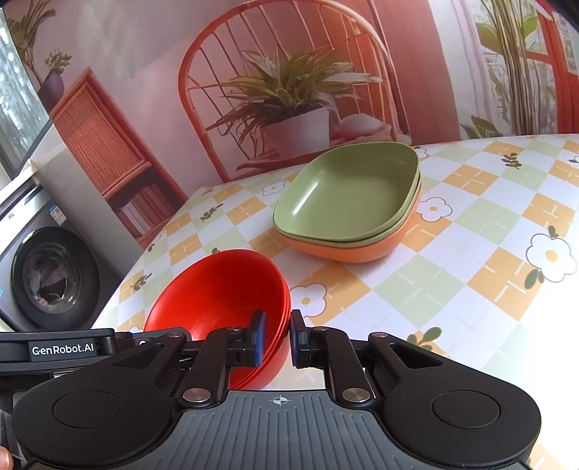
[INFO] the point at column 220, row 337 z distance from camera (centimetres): 9.0
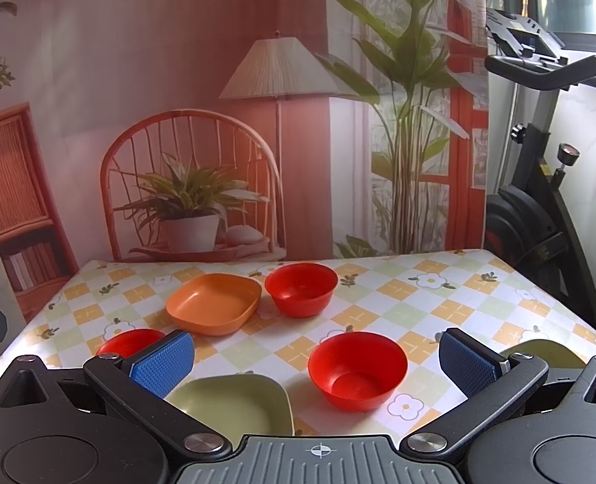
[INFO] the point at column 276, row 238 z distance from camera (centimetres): 90.1
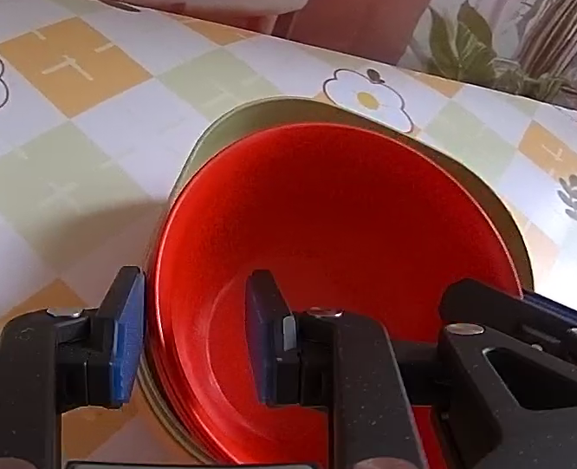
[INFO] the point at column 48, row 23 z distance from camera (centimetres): 29.6
